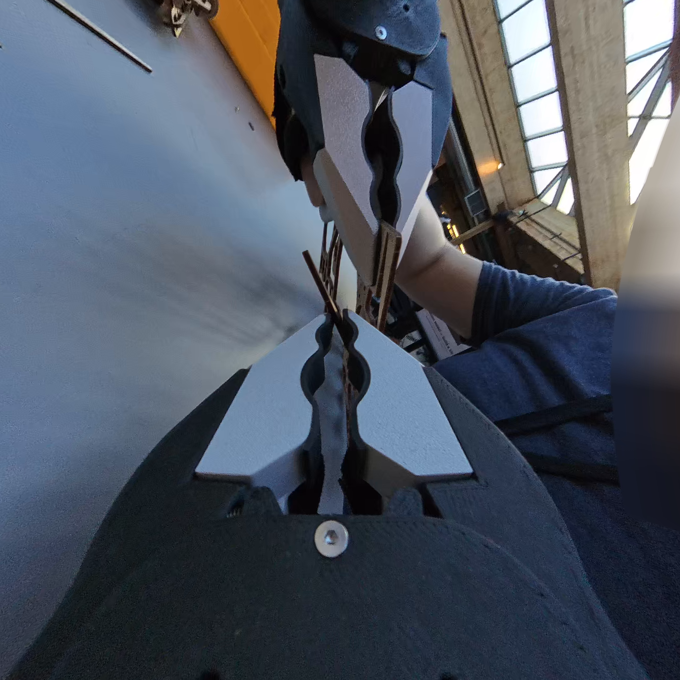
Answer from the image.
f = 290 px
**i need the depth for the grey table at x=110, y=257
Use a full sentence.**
The grey table at x=110, y=257 sits 0.141 metres from the camera.

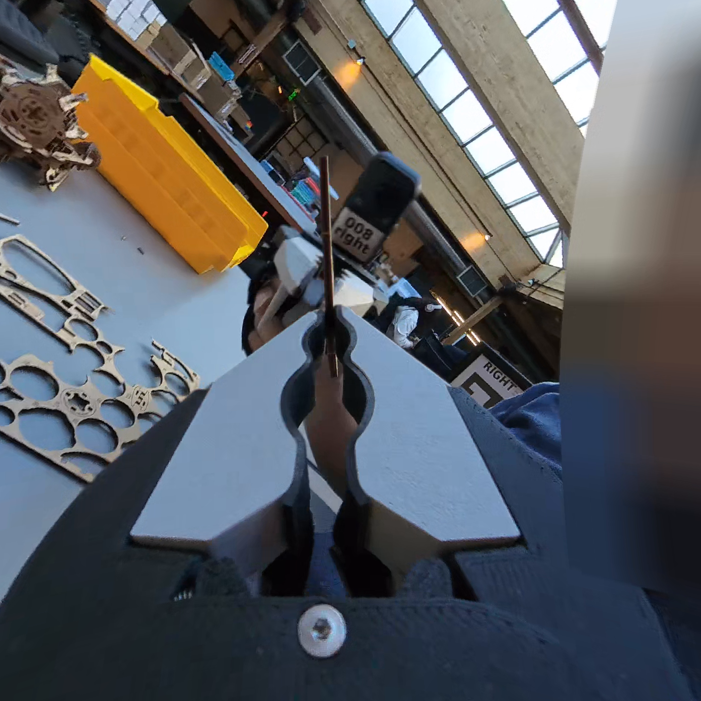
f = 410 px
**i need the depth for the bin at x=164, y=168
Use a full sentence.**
The bin at x=164, y=168 sits 0.536 metres from the camera.

